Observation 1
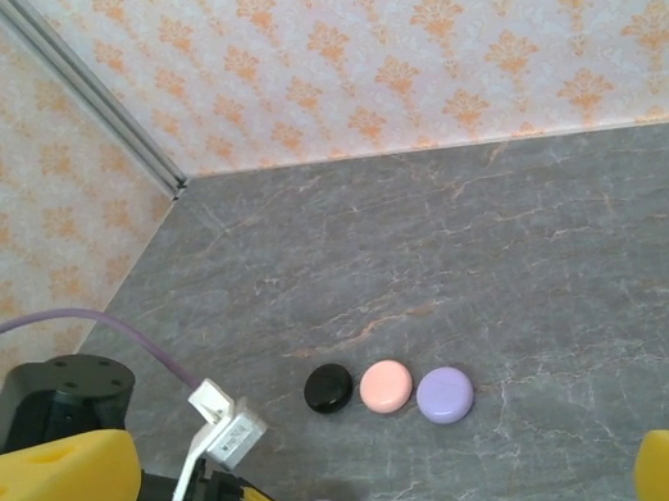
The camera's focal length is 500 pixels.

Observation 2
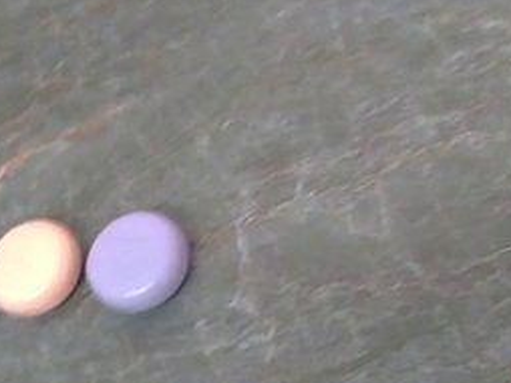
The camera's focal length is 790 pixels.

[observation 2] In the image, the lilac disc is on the left.
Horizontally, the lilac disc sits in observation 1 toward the right.
